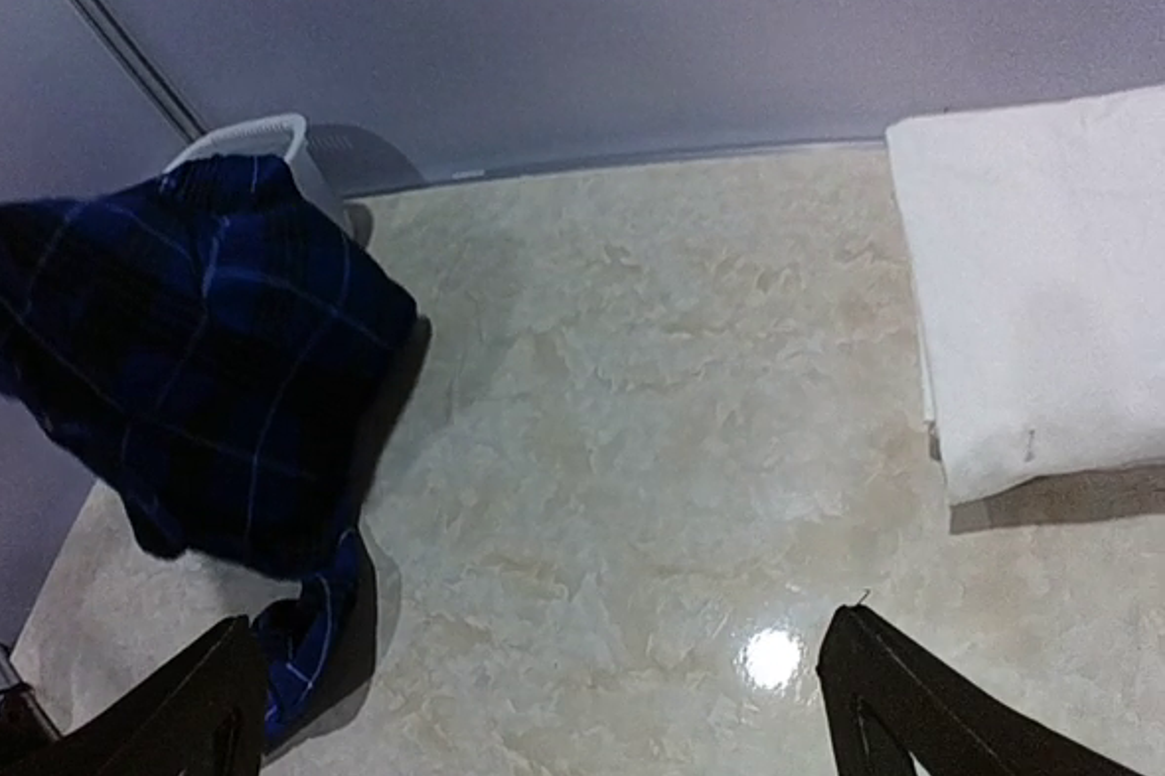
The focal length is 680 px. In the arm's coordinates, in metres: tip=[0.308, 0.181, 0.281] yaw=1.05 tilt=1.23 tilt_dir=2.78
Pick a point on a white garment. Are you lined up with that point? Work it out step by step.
White garment: pixel (1031, 204)
Going straight down, the gripper lands at: (770, 759)
Gap right in the image ≈ 0.216 m
Gap up in the image ≈ 0.217 m
Image right, in the arm's axes = (cos(yaw), sin(yaw)) = (cos(1.05), sin(1.05)) = (0.498, 0.867)
Image up, in the arm's axes = (-sin(yaw), cos(yaw)) = (-0.867, 0.498)
Move = gap right * image right + gap up * image up = 0.216 * (0.498, 0.867) + 0.217 * (-0.867, 0.498) = (-0.081, 0.295) m
Target = tip + move = (0.308, 0.181) + (-0.081, 0.295) = (0.227, 0.476) m
Distance to move = sqrt((-0.081)^2 + 0.295^2) = 0.306 m
Lined up (within 0.02 m)? 0.306 >= 0.02, so no
